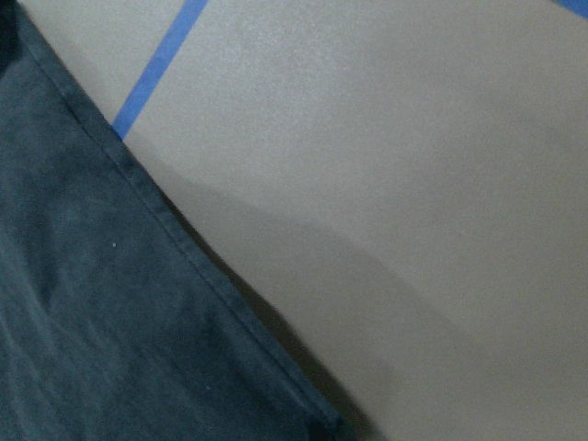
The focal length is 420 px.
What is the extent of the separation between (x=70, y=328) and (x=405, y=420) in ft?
0.481

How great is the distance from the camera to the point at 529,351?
0.514 feet

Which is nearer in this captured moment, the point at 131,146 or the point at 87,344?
the point at 87,344

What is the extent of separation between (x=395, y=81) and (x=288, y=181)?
59mm

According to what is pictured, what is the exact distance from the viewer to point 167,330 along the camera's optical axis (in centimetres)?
17.5

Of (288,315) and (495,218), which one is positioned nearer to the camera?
(495,218)

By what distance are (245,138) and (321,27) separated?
57 millimetres

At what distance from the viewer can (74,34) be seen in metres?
0.215

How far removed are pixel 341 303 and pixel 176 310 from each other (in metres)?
0.068

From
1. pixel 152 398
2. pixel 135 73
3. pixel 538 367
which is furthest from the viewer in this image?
pixel 135 73

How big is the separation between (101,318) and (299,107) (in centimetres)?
12.4

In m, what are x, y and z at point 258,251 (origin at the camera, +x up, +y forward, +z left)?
(-0.014, 0.186, 0.016)

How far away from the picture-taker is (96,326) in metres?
0.182

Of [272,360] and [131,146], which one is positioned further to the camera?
[131,146]

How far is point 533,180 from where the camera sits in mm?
157

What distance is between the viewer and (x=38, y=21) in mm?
222

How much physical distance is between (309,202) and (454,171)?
0.059m

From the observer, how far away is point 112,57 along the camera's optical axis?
0.208m

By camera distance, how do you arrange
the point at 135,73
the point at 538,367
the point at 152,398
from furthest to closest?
the point at 135,73
the point at 152,398
the point at 538,367

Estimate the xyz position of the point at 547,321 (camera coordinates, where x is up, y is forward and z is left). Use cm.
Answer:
(-3.7, 15.5, -9.2)

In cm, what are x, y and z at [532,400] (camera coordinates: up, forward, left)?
(-6.7, 15.6, -8.7)

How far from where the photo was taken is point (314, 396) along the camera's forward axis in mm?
163

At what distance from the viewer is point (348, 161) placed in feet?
0.576
